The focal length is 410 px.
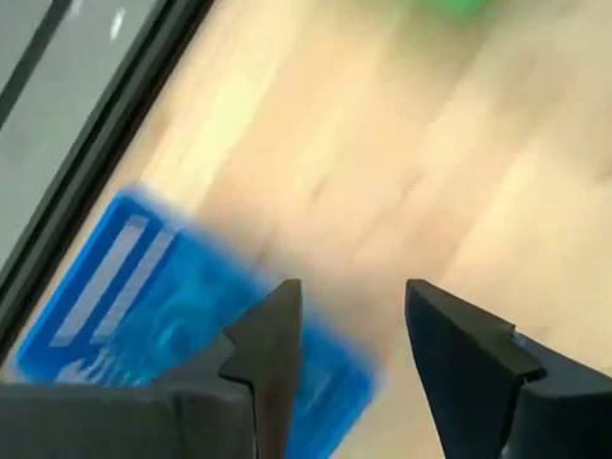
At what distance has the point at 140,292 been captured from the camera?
24.9cm

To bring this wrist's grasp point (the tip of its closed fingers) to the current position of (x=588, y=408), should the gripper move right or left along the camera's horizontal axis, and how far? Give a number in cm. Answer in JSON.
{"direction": "right", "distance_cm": 1.8}

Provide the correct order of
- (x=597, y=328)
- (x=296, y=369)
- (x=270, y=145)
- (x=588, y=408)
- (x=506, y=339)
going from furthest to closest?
(x=270, y=145)
(x=597, y=328)
(x=296, y=369)
(x=506, y=339)
(x=588, y=408)

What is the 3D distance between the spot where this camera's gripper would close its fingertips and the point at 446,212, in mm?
129

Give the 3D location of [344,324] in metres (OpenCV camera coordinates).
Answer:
(0.022, 0.053, 0.228)

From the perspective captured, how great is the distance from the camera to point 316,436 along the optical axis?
0.706ft

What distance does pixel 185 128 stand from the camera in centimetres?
25.9

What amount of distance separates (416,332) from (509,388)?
0.127 feet

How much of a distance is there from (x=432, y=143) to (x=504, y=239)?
63 mm

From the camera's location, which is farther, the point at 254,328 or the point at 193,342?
the point at 193,342

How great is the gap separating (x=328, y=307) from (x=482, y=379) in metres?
0.167

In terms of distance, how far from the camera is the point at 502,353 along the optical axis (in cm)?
6.5

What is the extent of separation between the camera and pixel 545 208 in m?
0.207

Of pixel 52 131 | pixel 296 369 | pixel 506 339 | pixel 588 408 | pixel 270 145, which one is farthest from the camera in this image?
pixel 52 131

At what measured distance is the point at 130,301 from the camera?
0.810 ft

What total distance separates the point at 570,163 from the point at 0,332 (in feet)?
1.139

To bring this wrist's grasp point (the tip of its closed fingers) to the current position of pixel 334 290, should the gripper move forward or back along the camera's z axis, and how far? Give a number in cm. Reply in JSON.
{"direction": "forward", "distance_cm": 12.1}

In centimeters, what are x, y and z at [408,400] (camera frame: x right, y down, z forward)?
(5.5, 9.2, 21.7)

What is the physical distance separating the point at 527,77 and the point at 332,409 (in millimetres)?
203

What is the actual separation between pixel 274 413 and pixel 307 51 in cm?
21.9

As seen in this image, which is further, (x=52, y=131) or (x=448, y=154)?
(x=52, y=131)

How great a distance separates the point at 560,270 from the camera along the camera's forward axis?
0.204 metres

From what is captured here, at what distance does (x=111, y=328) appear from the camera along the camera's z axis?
247mm

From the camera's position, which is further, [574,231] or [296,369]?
[574,231]

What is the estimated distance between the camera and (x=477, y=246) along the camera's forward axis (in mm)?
214

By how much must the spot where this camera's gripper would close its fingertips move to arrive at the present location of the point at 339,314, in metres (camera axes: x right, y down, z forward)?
(0.006, 0.027, 0.120)

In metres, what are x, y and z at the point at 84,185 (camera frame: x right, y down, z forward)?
(-0.135, -0.027, 0.256)
